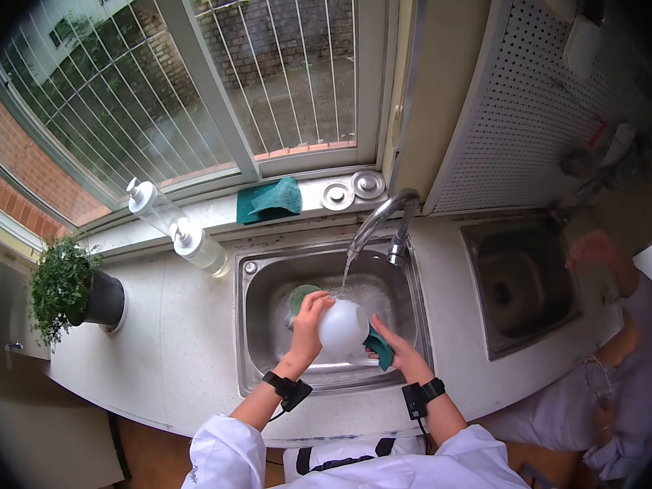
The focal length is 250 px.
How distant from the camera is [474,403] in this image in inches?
18.57

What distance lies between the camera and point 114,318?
1.948 feet

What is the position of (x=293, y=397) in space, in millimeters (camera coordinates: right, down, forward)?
(-62, 289, 408)

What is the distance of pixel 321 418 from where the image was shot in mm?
503

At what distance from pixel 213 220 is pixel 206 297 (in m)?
0.222

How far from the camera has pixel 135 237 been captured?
645mm

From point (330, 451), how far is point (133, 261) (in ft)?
2.875

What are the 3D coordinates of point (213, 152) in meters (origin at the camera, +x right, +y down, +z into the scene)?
(-0.387, -0.320, 0.762)

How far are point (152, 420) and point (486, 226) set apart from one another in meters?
1.275

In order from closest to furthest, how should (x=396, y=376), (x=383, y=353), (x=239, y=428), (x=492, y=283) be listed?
(x=239, y=428), (x=383, y=353), (x=396, y=376), (x=492, y=283)

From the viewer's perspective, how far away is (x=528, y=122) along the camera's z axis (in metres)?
0.317

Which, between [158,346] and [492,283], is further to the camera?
[492,283]

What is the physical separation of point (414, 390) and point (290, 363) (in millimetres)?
233

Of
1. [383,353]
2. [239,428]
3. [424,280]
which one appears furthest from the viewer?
[424,280]

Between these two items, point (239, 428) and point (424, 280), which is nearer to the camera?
point (239, 428)

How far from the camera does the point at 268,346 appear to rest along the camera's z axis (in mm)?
742

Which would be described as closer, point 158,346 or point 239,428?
point 239,428

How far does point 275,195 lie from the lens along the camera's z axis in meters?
0.566

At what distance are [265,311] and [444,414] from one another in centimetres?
64.1

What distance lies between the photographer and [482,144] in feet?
1.280

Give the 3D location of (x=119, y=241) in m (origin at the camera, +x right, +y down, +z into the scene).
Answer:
(-0.707, -0.018, 0.641)

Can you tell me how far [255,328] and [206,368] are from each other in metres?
0.243

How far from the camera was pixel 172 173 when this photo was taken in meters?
0.762
